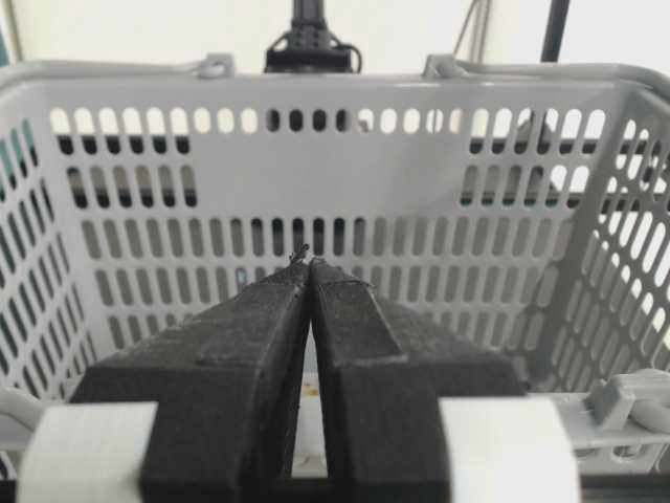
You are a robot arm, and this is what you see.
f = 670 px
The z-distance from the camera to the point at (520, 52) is 115 cm.
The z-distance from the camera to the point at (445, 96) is 39 cm.
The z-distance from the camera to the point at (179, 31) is 110 cm.
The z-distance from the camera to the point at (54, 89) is 37 cm.
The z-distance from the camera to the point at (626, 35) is 118 cm.
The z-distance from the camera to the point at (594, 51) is 119 cm.
